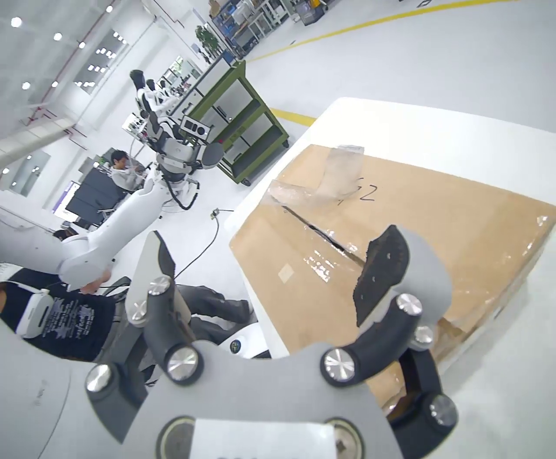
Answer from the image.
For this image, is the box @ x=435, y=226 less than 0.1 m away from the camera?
no

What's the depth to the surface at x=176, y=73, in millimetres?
4974 mm

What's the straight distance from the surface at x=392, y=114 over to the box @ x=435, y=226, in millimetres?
443 mm

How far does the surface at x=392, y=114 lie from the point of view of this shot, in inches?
20 in

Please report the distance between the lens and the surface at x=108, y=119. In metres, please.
5.13 m

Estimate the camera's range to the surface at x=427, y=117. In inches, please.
17 in

